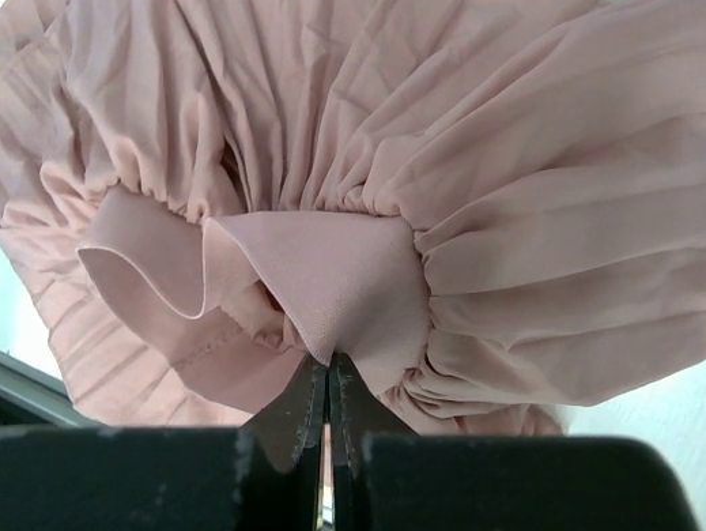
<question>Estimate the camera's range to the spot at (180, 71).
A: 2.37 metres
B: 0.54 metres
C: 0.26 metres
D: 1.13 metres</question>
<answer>C</answer>
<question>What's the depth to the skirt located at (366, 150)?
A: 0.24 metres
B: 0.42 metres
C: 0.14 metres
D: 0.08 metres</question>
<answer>A</answer>
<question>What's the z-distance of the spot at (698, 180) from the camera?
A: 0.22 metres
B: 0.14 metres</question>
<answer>A</answer>
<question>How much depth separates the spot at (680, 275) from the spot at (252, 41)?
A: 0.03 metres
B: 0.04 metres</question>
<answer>B</answer>
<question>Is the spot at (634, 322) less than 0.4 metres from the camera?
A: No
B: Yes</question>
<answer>B</answer>
